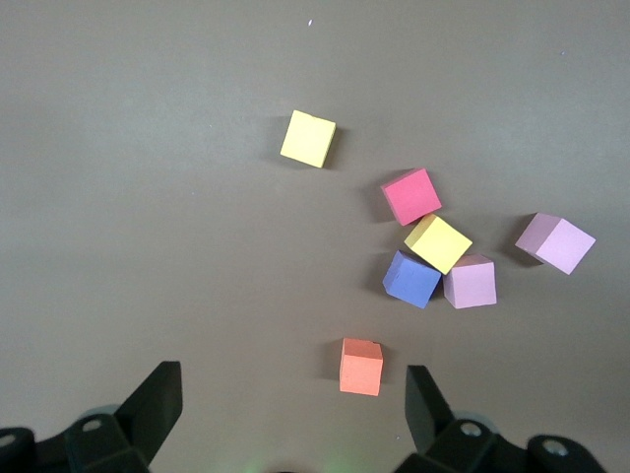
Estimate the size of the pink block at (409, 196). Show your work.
True span: about 6.4 cm
Edge pixels: (390, 206), (433, 186)
Span in pixels = sqrt((433 - 390)^2 + (206 - 186)^2) = 47 px
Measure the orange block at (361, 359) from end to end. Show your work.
True span: about 8.2 cm
Edge pixels: (357, 392), (364, 340)
Span in pixels = sqrt((364 - 357)^2 + (392 - 340)^2) = 52 px
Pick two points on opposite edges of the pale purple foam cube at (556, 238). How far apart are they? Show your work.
True span: about 6.2 cm
Edge pixels: (543, 261), (567, 222)
Span in pixels = sqrt((567 - 543)^2 + (261 - 222)^2) = 46 px
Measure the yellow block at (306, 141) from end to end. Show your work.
True span: about 6.0 cm
Edge pixels: (300, 160), (315, 117)
Span in pixels = sqrt((315 - 300)^2 + (160 - 117)^2) = 46 px
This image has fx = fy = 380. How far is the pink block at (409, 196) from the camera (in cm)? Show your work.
Distance from the camera = focal length * true span / span in pixels = 380 * 6.4 / 47 = 51.7 cm
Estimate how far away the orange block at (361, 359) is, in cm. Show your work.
Distance from the camera = focal length * true span / span in pixels = 380 * 8.2 / 52 = 59.9 cm
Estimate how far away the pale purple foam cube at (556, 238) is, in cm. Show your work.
Distance from the camera = focal length * true span / span in pixels = 380 * 6.2 / 46 = 51.2 cm
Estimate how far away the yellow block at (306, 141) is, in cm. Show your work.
Distance from the camera = focal length * true span / span in pixels = 380 * 6.0 / 46 = 49.6 cm
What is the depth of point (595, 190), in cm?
57.4
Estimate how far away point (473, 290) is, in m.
0.551
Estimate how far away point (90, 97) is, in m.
0.578
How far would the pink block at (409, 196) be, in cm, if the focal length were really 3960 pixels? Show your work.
Distance from the camera = focal length * true span / span in pixels = 3960 * 6.4 / 47 = 539.2 cm
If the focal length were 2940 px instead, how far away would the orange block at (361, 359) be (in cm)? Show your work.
Distance from the camera = focal length * true span / span in pixels = 2940 * 8.2 / 52 = 463.6 cm
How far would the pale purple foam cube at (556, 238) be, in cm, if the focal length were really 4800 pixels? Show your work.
Distance from the camera = focal length * true span / span in pixels = 4800 * 6.2 / 46 = 647.0 cm
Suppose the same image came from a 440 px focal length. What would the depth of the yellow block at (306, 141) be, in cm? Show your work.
Distance from the camera = focal length * true span / span in pixels = 440 * 6.0 / 46 = 57.4 cm
